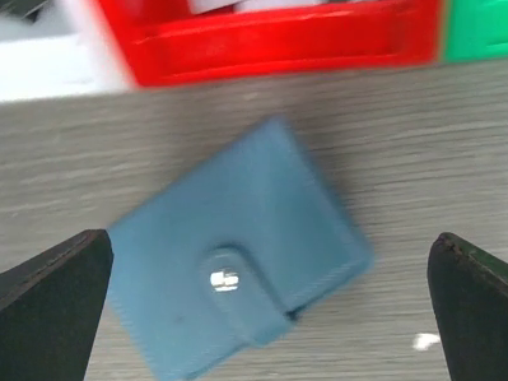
<question>I'd like to know the width of the card holder near (239, 247).</question>
<answer>0.104 m</answer>
<question>So how far away from us is the card holder near (239, 247) in this picture?</question>
<answer>0.224 m</answer>
